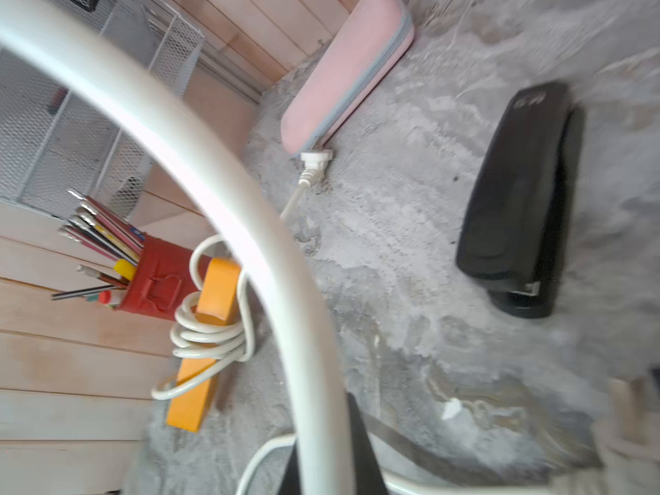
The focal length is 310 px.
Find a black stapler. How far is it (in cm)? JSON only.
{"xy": [520, 198], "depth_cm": 13.9}
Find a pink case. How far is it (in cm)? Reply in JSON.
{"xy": [345, 67], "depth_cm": 30.8}
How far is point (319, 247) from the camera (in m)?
0.30
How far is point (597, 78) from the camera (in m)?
0.17
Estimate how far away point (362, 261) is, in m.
0.25
